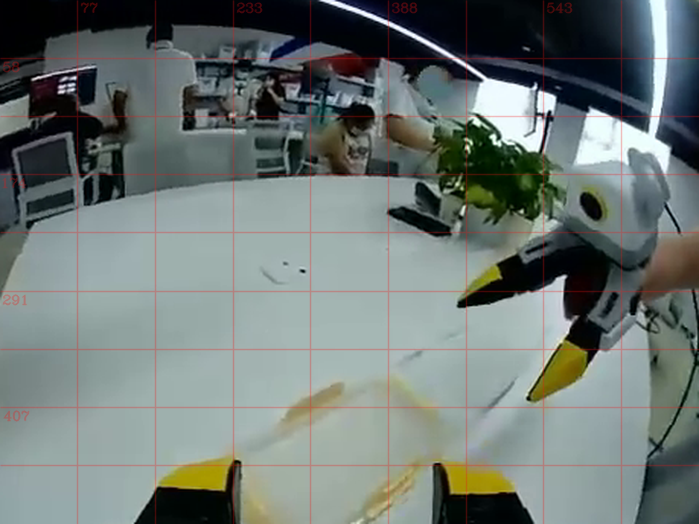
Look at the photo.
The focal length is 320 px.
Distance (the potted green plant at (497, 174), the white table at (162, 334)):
77 centimetres
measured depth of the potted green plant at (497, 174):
72 centimetres
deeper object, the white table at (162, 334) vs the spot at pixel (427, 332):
The spot at pixel (427, 332)
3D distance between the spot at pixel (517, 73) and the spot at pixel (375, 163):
527 centimetres
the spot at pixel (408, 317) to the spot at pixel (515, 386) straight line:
17 centimetres
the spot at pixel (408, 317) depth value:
43 centimetres
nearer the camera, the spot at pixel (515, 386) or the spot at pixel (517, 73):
The spot at pixel (515, 386)
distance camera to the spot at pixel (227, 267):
48 centimetres
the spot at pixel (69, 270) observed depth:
40 centimetres
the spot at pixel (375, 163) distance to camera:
176 centimetres
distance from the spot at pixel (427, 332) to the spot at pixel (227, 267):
31 centimetres
